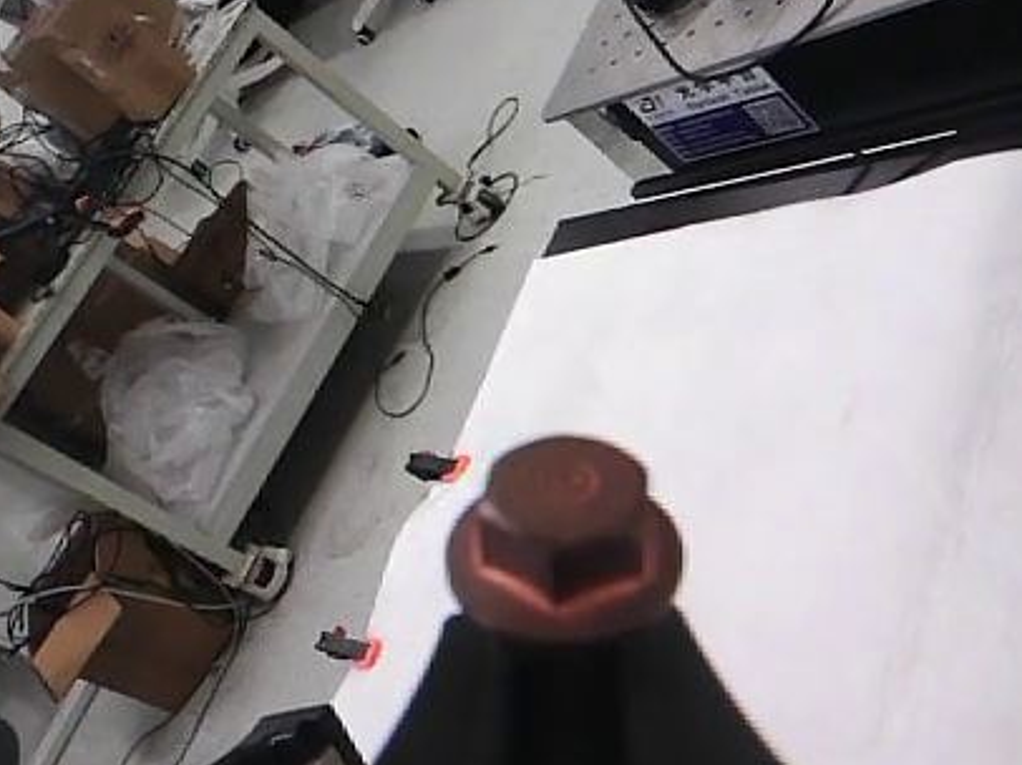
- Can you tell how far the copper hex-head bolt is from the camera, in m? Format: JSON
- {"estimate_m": 0.092}
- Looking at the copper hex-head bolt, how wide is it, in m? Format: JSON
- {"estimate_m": 0.018}
